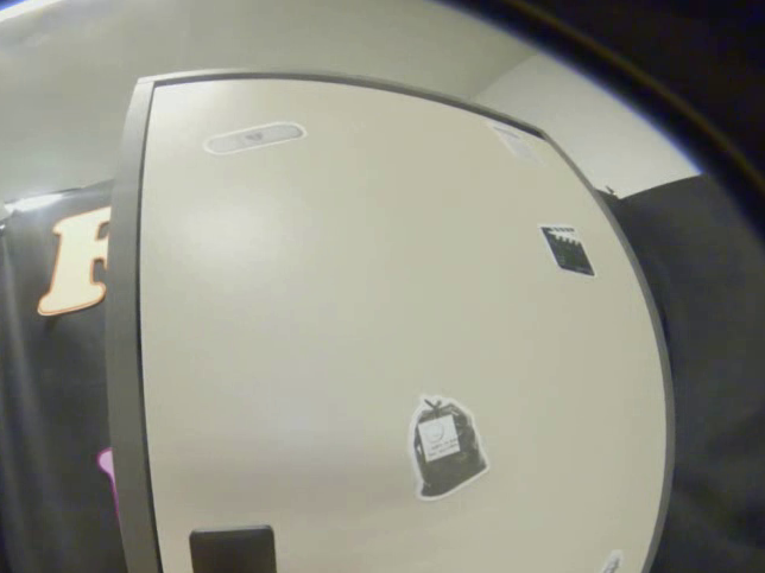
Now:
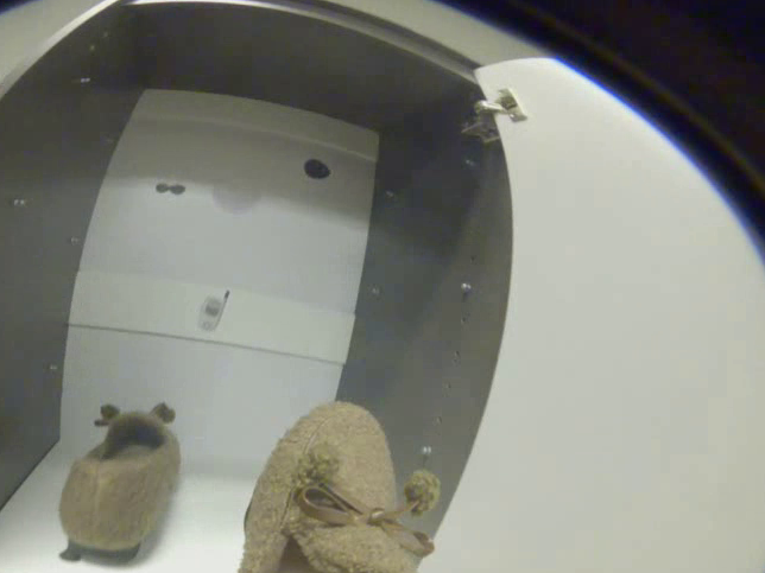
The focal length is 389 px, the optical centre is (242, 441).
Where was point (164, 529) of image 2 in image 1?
out of view
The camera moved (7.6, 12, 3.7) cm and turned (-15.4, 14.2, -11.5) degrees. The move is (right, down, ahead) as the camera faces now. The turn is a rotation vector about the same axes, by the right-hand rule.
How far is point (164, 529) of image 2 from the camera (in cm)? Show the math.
Match in image 1: out of view, so can't triangulate
Depth ≈ 29.0 cm
